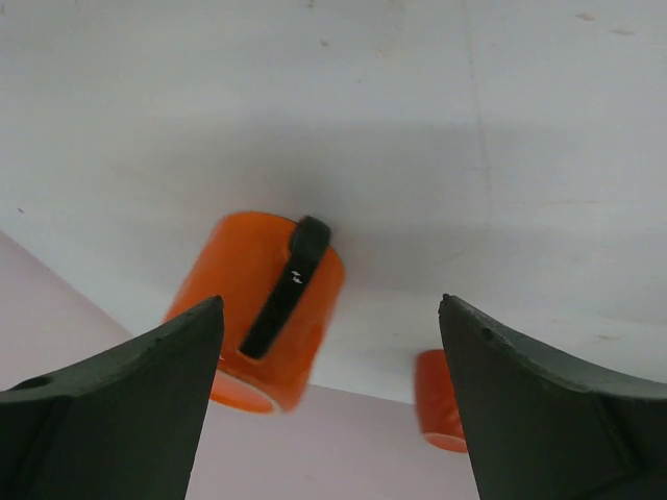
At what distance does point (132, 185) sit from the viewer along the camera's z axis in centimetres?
24.1

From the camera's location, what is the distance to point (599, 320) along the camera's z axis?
0.213m

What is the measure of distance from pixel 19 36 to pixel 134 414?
0.605ft

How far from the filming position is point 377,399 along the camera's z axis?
41.5 cm

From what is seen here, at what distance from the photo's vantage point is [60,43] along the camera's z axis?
17.2 cm

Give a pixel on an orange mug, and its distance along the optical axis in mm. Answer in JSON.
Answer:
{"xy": [266, 314], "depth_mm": 178}

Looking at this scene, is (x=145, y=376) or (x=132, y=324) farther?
(x=132, y=324)

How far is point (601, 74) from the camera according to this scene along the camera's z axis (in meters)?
0.122

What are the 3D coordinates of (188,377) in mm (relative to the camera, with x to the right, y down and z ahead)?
(-41, 34, 111)

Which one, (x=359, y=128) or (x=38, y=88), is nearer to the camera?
(x=359, y=128)

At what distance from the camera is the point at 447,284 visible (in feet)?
0.748

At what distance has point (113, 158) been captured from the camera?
0.225 m

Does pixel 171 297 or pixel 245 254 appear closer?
pixel 245 254

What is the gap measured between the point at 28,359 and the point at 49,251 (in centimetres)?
11.8

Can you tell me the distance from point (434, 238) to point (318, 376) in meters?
0.259

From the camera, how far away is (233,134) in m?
0.185

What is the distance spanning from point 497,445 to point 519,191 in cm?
10.4

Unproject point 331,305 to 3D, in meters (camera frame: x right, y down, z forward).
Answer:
(-0.003, 0.030, 0.234)
